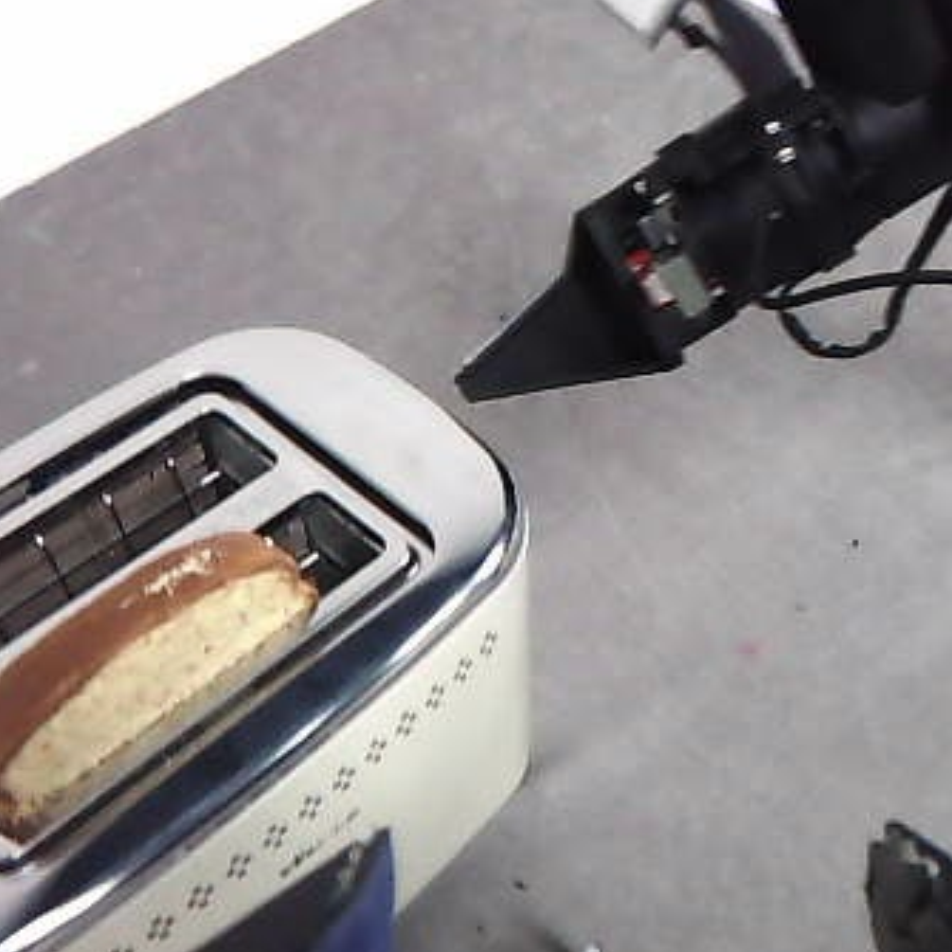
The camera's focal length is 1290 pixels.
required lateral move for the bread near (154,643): left
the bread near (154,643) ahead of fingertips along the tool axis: 197 mm
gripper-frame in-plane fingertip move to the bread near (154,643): left 125 mm / down 54 mm
